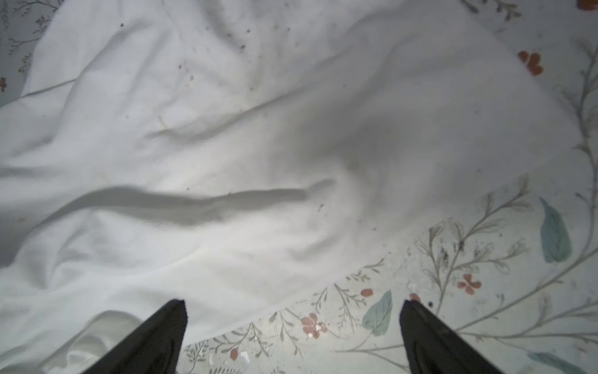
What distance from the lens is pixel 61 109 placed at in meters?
0.237

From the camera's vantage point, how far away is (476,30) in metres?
0.136

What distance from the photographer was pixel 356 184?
0.157 metres

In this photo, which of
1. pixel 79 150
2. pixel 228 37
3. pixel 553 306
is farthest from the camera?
pixel 79 150

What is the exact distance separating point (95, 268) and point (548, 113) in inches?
15.06

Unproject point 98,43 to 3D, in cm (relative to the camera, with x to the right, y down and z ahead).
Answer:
(-20.3, -13.6, 21.9)

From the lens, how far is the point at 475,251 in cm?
14.1

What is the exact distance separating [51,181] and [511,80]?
0.424 meters

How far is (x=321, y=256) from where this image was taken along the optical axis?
16.6 cm

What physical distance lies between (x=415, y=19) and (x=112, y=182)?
288 millimetres

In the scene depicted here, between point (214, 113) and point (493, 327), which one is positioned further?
point (214, 113)

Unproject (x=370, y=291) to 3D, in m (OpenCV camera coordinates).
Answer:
(0.050, 0.069, 0.159)

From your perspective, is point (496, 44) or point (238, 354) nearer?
point (496, 44)

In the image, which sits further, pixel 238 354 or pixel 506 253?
pixel 238 354

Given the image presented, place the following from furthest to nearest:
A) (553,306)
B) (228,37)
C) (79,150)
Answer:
(79,150) > (228,37) > (553,306)

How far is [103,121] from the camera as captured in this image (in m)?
0.218

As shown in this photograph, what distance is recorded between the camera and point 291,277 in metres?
0.173

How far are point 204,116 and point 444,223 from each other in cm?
19.5

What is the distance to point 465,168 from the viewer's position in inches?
5.53

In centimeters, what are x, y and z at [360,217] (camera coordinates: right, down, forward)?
(4.3, 2.0, 15.8)

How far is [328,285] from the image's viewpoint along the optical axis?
0.166 meters

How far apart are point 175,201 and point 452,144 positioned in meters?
0.218

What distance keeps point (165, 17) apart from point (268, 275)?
22.8 centimetres
